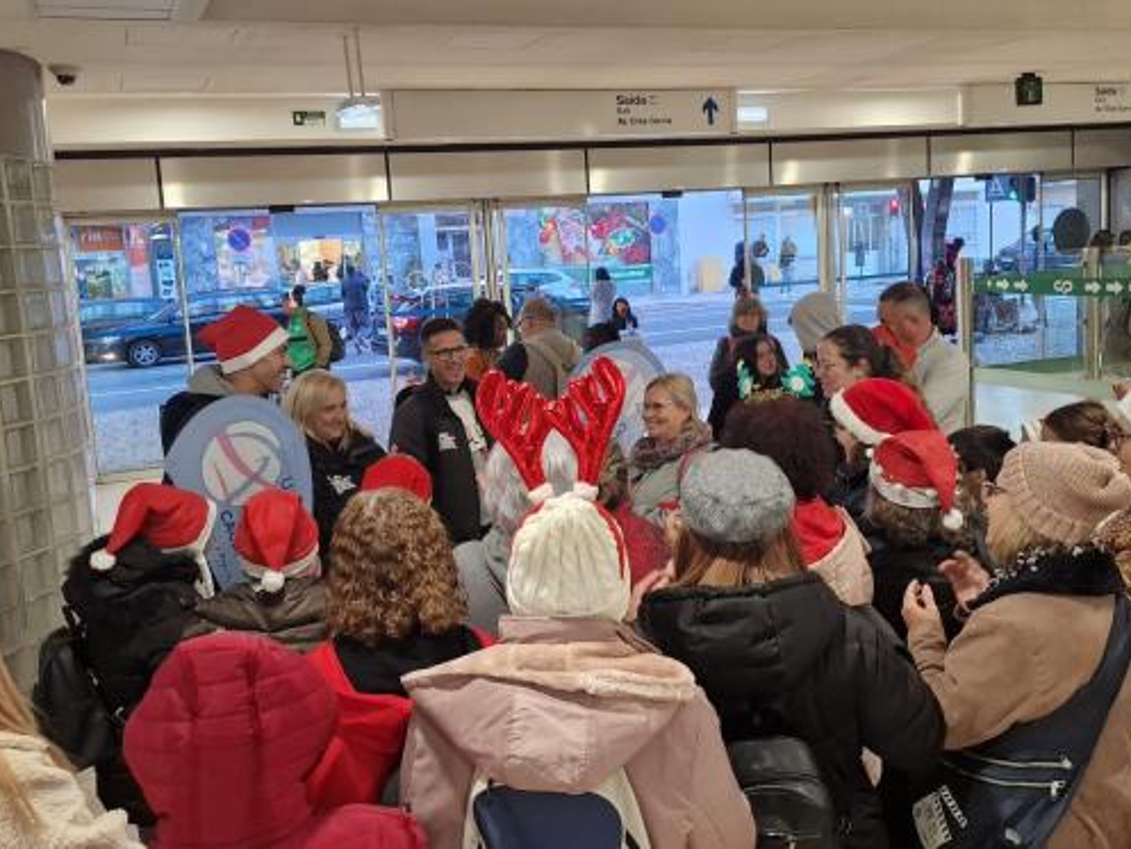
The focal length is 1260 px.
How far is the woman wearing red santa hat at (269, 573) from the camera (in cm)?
253.7
